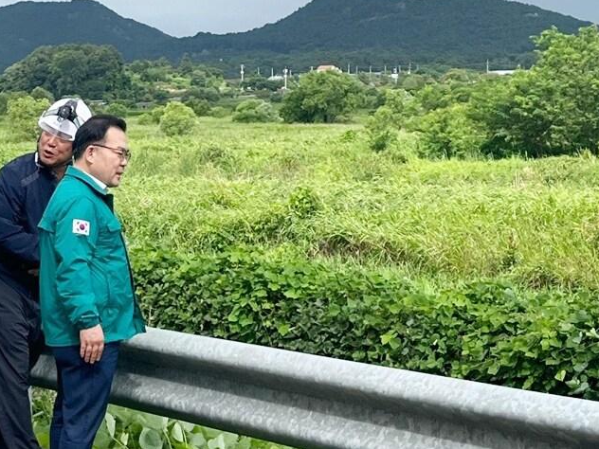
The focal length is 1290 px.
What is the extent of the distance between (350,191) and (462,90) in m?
49.0

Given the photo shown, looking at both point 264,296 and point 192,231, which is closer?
point 264,296

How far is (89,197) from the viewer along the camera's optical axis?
511 centimetres

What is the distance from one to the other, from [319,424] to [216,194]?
17733mm

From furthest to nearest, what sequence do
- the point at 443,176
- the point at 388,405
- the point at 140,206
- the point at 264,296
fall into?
the point at 443,176
the point at 140,206
the point at 264,296
the point at 388,405

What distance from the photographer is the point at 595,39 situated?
1723 inches

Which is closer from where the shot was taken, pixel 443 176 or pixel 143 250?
pixel 143 250

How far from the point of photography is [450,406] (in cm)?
448

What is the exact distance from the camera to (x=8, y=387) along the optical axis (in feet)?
18.6

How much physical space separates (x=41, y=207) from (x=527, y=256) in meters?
9.91

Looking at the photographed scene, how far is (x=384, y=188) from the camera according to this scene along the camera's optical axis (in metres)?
23.4

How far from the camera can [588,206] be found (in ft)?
58.8

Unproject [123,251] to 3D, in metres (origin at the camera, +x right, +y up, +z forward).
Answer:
(-0.73, -0.11, 5.32)

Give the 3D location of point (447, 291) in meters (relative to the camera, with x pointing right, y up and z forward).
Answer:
(1.02, -0.46, 9.14)

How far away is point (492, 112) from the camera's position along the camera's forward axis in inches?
1630

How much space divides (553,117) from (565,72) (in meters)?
1.50

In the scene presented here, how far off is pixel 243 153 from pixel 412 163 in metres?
5.39

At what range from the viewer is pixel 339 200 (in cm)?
2041

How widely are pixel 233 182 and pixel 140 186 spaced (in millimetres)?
2157

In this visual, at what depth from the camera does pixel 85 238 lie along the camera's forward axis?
506cm

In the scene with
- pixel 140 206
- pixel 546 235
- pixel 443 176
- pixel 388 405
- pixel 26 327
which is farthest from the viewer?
pixel 443 176

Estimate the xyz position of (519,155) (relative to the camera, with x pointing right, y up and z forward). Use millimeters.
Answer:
(6570, 2078, 39306)

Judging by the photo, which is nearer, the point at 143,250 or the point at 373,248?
the point at 143,250
